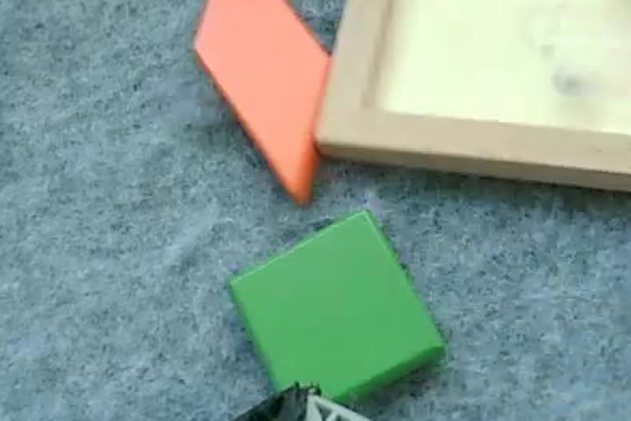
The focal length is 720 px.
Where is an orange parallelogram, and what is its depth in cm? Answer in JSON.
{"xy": [262, 65], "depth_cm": 17.1}
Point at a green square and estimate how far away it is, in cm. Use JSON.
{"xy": [337, 307], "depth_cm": 15.1}
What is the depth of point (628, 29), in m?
0.167
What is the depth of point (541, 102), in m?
0.166
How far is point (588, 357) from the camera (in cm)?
14.9
